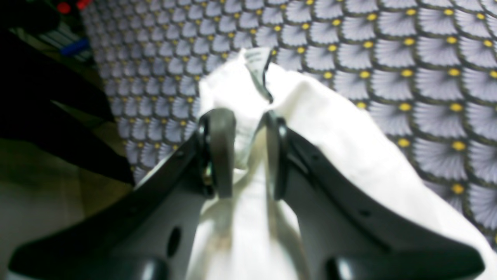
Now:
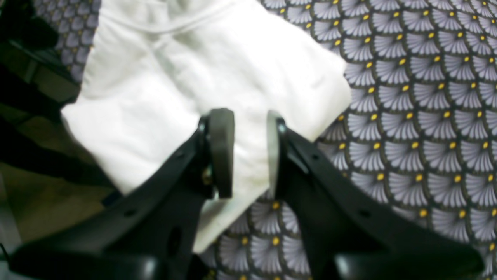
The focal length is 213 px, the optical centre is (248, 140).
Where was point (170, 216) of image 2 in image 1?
on the gripper
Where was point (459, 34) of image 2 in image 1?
out of view
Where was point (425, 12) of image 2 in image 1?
out of view
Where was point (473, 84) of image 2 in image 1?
out of view
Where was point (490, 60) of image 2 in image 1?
out of view
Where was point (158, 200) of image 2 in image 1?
on the gripper
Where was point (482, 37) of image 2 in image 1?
out of view
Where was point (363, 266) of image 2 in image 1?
on the gripper
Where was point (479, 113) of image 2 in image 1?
out of view
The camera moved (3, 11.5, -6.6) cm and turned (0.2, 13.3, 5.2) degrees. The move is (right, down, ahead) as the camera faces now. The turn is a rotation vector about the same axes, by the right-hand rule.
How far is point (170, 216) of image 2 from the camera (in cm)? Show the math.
In image 1: it moves with the camera, so can't triangulate
Depth by eye ~ 6.9 cm
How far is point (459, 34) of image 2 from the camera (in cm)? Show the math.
In image 1: out of view, so can't triangulate
Depth by eye ~ 19.3 cm
